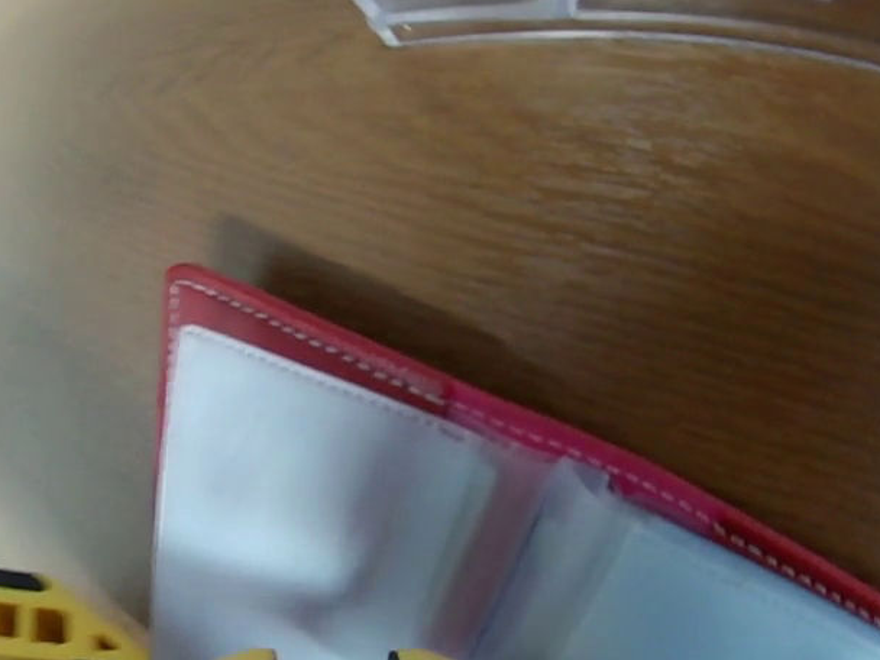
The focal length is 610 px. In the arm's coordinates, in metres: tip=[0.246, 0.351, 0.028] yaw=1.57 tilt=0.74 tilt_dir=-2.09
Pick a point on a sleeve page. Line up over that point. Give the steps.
Sleeve page: at (337, 552)
Where the gripper would land: (401, 631)
Offset right in the image ~ -0.012 m
Offset up in the image ~ 0.013 m
Image right, in the arm's axes = (cos(yaw), sin(yaw)) = (cos(1.57), sin(1.57)) = (0.001, 1.000)
Image up, in the arm's axes = (-sin(yaw), cos(yaw)) = (-1.000, 0.001)
Move = offset right * image right + offset up * image up = -0.012 * (0.001, 1.000) + 0.013 * (-1.000, 0.001) = (-0.013, -0.012) m
Goal = tip + move = (0.246, 0.351) + (-0.013, -0.012) = (0.233, 0.339) m
Distance to move = sqrt((-0.013)**2 + (-0.012)**2) = 0.018 m
Lined up to begin with (within 0.02 m)? 0.018 < 0.02, so yes
